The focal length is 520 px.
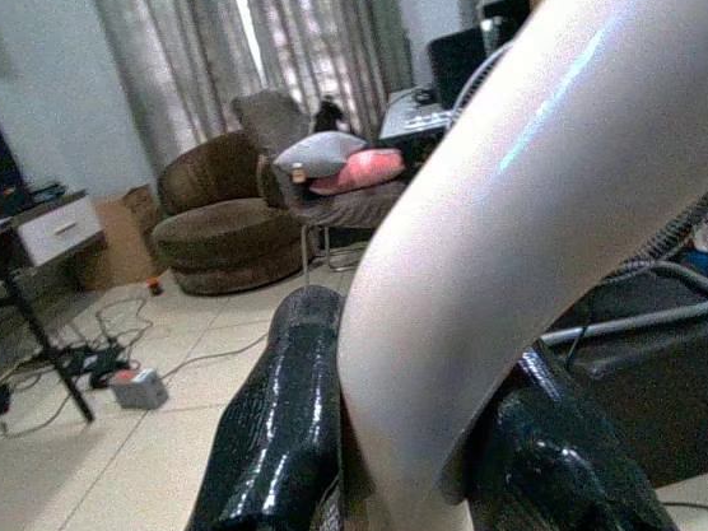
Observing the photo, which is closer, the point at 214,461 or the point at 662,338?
the point at 214,461

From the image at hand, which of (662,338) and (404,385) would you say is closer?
(404,385)

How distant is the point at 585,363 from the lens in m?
0.821

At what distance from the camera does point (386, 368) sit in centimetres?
6.0

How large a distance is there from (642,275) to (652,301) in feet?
0.307

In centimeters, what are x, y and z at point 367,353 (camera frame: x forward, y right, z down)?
(6.2, 0.2, 1.1)

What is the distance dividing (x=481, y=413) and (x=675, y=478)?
1059 millimetres

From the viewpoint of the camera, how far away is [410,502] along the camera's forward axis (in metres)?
0.067

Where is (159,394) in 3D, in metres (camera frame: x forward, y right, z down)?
(1.510, -0.577, 0.382)

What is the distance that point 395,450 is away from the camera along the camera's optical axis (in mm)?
63

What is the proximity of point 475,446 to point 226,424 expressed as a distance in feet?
0.103

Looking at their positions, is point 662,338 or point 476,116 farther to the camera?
point 662,338

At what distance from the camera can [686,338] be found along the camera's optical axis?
82.8cm

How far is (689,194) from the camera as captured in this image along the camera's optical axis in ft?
0.223

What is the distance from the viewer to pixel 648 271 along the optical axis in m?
0.982

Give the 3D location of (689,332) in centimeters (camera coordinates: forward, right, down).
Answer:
(83.5, 54.8, 11.0)

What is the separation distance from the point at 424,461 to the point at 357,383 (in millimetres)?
13

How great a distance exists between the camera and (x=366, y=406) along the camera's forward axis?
63mm

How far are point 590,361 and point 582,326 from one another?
0.190 feet

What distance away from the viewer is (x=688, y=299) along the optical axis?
35.10 inches
